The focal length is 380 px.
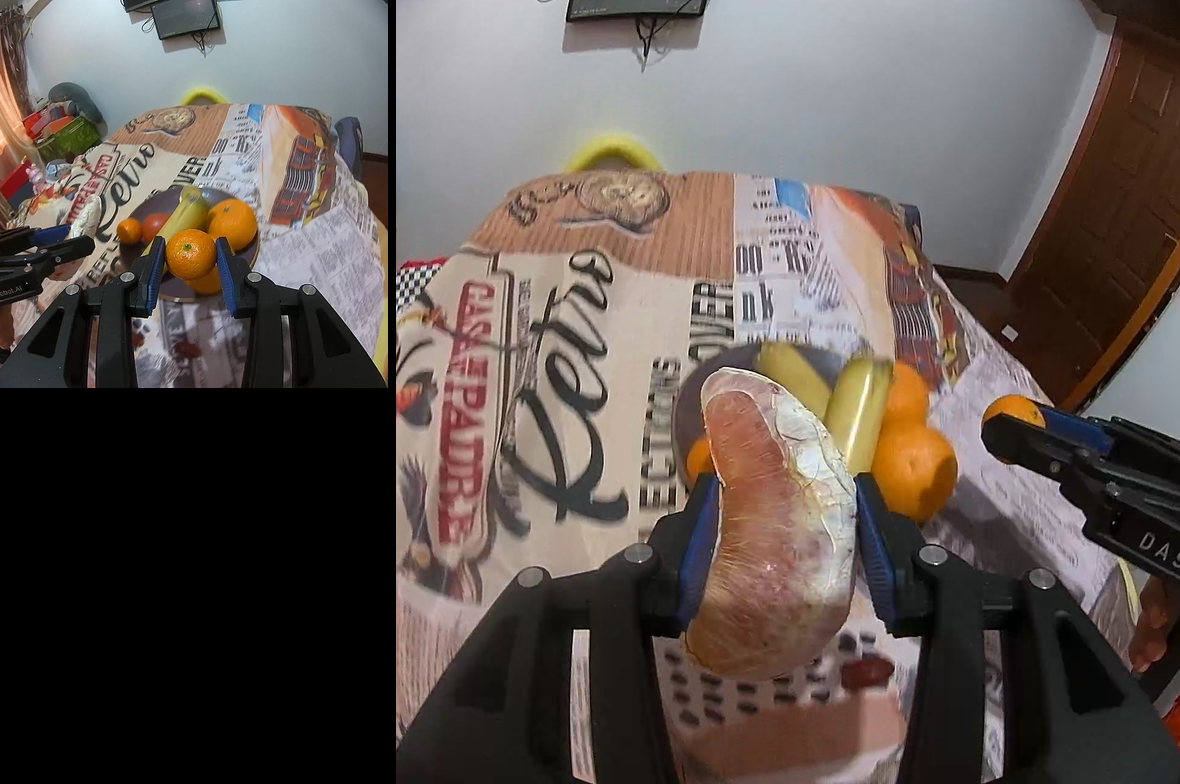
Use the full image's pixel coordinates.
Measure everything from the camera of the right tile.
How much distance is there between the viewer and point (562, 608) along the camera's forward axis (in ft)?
0.200

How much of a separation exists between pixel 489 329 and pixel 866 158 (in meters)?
1.391

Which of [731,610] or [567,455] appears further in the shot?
[567,455]

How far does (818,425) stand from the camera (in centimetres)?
12.5

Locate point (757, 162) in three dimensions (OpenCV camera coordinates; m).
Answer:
(-0.106, -0.787, 1.117)

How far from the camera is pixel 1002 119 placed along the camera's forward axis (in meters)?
1.149

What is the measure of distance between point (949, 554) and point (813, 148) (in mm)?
1385

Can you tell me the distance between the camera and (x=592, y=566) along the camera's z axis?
173 millimetres

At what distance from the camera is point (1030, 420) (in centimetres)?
15.3

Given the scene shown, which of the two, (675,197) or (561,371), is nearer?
(561,371)

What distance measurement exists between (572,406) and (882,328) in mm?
299

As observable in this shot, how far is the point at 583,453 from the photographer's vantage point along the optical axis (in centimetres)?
21.6

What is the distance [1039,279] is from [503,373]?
2280 millimetres

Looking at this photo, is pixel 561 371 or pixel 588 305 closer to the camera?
pixel 561 371

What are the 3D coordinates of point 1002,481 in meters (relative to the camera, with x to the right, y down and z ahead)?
(0.184, 0.077, 0.281)

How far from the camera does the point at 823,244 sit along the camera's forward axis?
451 mm

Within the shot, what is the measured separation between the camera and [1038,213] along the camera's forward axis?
62.31 inches

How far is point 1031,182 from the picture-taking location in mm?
1480

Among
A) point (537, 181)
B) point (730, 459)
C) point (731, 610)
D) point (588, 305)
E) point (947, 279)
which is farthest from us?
point (947, 279)

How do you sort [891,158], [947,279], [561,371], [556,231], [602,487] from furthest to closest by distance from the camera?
1. [947,279]
2. [891,158]
3. [556,231]
4. [561,371]
5. [602,487]

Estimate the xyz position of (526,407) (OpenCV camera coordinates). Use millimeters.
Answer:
(-178, 11, 211)
